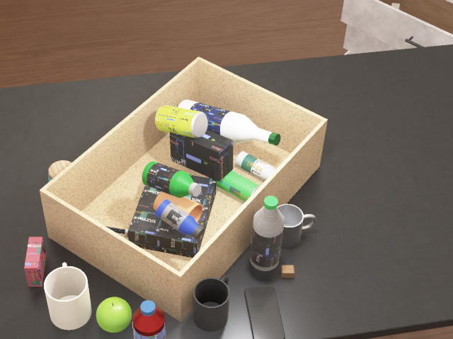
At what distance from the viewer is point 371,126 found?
7.565ft

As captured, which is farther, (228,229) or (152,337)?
(228,229)

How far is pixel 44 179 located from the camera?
212.6 cm

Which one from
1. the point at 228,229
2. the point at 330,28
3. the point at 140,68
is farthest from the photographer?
the point at 330,28

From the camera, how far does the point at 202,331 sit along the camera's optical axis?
1.834 m

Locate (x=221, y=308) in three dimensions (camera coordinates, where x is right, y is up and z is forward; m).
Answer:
(-0.010, -0.297, 1.780)

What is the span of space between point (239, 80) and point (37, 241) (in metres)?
0.667

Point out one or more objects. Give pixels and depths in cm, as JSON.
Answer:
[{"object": "block", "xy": [287, 271], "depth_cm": 193.0}, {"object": "box", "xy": [203, 154], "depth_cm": 203.2}]

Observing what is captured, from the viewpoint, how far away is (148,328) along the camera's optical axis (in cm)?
170.5

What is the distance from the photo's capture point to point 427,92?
2.413 m

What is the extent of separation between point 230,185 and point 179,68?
5.589 ft

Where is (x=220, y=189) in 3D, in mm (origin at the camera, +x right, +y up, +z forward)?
(-15, -51, 2119)

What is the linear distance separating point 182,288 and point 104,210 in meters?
0.389

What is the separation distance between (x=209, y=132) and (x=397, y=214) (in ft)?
1.684

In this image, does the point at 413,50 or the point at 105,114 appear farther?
the point at 413,50

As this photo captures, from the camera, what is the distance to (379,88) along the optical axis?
241.6cm

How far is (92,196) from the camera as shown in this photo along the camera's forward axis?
2.066 m

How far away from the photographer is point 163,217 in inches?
73.16
